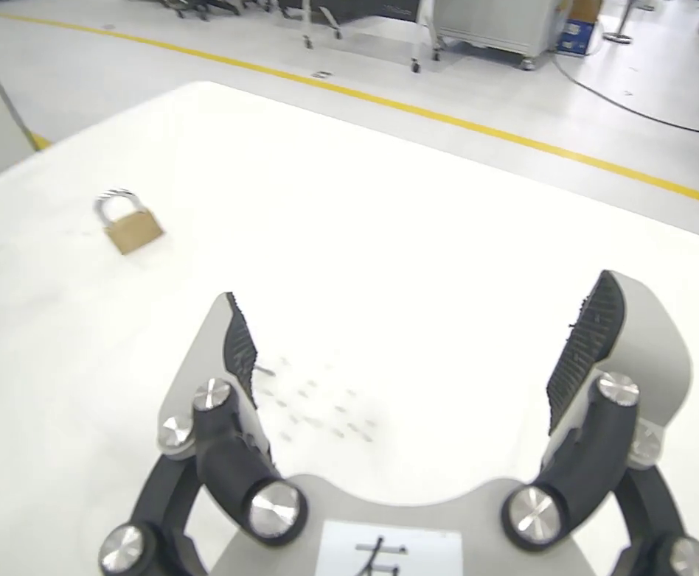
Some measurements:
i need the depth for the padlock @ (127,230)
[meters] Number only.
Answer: 0.363
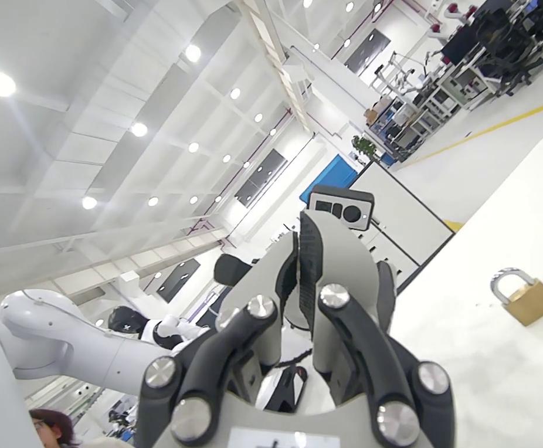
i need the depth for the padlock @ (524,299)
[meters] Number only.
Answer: 0.255
